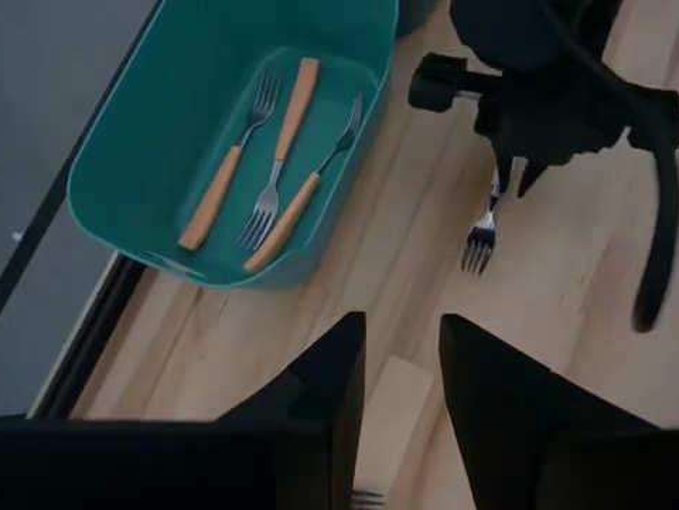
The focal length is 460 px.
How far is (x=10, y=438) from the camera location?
3.6 centimetres

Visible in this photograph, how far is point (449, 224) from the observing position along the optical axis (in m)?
0.40

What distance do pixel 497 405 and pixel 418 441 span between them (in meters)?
0.32

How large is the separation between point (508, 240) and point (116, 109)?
0.34m

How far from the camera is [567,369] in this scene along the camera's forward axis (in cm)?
35.3

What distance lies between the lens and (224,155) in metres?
0.46

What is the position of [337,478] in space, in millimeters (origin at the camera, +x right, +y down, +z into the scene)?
(0, 32, 65)

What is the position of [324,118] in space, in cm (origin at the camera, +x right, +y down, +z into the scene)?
(-1.4, -13.4, 45.2)

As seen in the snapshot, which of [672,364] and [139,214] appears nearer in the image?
[672,364]

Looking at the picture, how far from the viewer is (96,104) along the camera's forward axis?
1.63 m

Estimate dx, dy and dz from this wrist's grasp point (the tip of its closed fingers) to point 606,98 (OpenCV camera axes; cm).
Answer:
(13.4, -10.9, 14.0)

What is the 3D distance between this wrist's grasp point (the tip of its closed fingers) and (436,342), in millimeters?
285

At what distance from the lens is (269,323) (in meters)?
0.42

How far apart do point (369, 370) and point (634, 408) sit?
20.9 cm

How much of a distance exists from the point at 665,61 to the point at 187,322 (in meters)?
0.50

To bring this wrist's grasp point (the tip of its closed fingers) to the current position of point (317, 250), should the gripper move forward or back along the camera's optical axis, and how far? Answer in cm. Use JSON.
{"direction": "forward", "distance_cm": 27.3}

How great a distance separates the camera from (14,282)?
1.51 metres

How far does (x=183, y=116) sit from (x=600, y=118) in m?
0.34

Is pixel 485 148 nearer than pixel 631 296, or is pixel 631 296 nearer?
pixel 631 296

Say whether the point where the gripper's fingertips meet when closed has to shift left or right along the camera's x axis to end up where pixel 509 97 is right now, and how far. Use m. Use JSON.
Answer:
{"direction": "right", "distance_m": 0.082}

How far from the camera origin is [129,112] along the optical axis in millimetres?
376

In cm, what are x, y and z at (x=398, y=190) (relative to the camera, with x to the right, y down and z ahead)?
(5.5, -5.9, 42.1)

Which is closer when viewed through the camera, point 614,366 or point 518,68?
point 518,68

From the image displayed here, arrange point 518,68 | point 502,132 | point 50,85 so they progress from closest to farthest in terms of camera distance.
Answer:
point 518,68
point 502,132
point 50,85

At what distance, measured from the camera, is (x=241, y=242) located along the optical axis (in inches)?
17.18

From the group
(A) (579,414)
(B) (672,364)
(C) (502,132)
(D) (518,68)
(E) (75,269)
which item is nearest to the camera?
(A) (579,414)

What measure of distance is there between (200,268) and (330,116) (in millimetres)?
190
